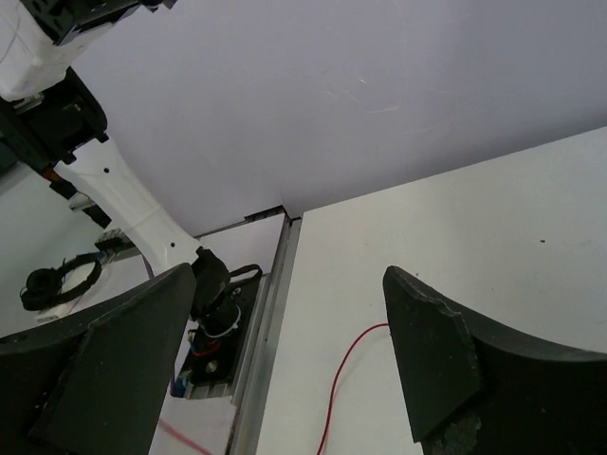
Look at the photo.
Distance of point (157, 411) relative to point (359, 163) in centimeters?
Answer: Just about 67.9 cm.
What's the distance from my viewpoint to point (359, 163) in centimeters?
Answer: Its depth is about 74.5 cm.
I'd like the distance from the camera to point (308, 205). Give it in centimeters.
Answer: 82.1 cm or so.
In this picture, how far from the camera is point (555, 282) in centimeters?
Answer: I'd estimate 43.4 cm.
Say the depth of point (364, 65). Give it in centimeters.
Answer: 63.2 cm.
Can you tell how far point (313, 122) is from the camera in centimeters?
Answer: Maybe 70.4 cm.
